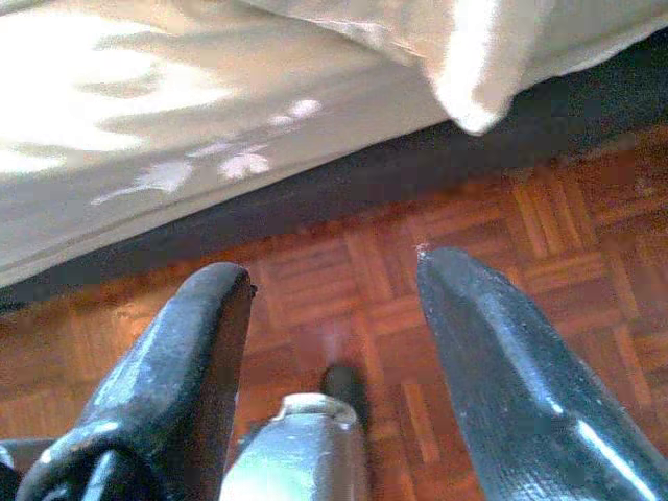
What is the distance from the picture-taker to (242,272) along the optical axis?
0.304ft

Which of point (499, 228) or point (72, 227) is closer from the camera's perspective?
point (72, 227)

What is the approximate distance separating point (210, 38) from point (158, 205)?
18.2 cm

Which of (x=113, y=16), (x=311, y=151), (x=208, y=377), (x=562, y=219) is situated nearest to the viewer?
(x=208, y=377)

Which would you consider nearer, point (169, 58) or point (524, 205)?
point (169, 58)

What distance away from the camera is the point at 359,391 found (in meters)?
0.679

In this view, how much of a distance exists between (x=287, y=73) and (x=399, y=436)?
59.8cm

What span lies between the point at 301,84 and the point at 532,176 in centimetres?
51.6

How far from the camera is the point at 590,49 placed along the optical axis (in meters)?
0.330

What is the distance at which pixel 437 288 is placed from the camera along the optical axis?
0.092m

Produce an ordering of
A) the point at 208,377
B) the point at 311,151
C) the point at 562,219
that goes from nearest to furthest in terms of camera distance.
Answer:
1. the point at 208,377
2. the point at 311,151
3. the point at 562,219

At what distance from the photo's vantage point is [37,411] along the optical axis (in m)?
0.754

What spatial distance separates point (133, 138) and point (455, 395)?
316 millimetres

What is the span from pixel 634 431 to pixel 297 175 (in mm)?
390

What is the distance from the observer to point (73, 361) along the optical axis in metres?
0.742

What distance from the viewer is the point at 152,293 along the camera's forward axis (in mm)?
726

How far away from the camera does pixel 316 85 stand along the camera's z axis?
30.5 cm

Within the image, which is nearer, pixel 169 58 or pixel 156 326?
pixel 156 326

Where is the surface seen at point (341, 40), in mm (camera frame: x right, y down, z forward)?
(8, -137, 275)

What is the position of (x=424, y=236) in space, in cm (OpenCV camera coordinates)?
(15.5, -1.9, 68.5)

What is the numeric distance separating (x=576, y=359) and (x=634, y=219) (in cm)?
76.5

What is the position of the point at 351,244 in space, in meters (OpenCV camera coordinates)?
(0.036, -0.005, 0.695)

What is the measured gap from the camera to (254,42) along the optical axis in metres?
0.283
